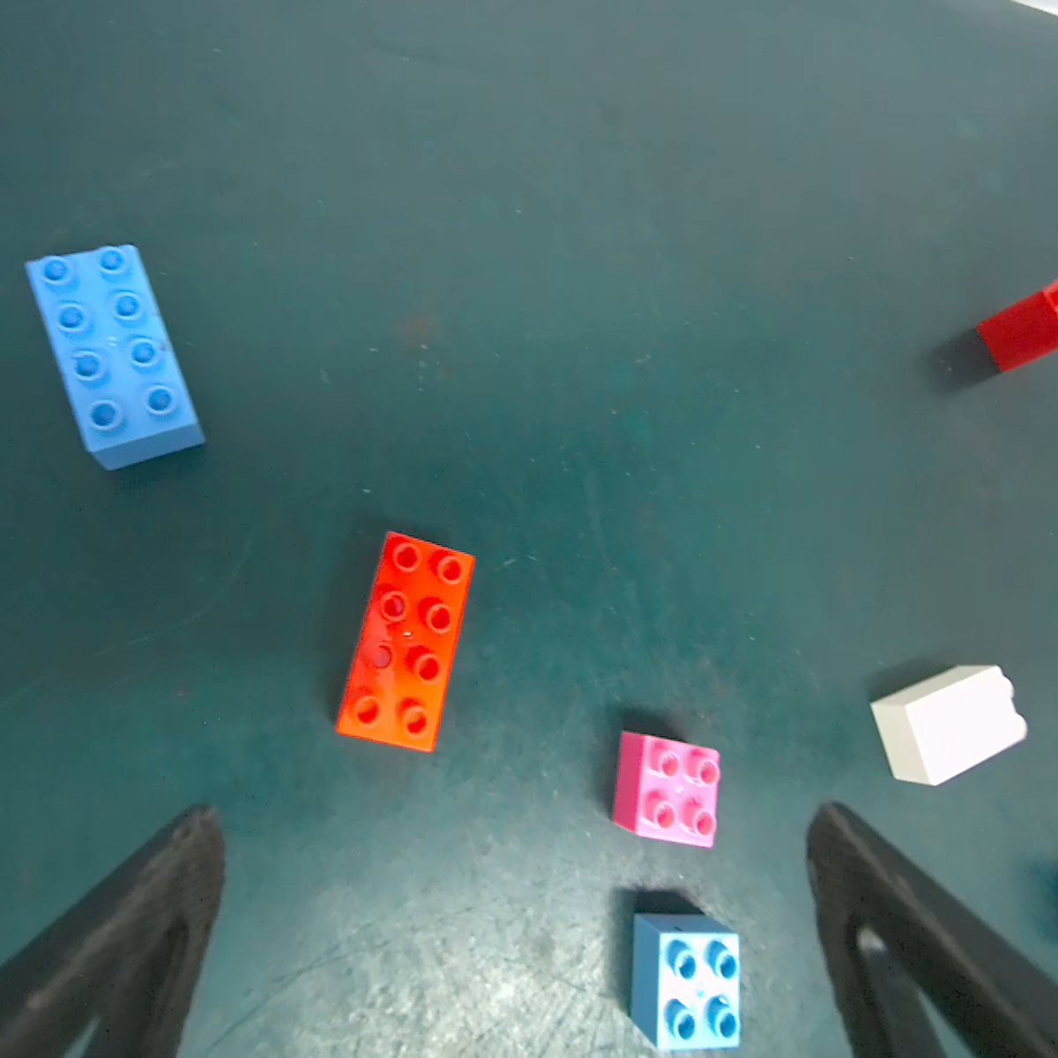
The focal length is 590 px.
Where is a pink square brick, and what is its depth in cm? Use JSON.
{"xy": [672, 773], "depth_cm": 20.8}
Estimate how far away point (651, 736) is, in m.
0.233
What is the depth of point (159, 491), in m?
0.199
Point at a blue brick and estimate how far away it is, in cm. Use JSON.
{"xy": [119, 368], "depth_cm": 18.9}
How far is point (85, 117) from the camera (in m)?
0.223
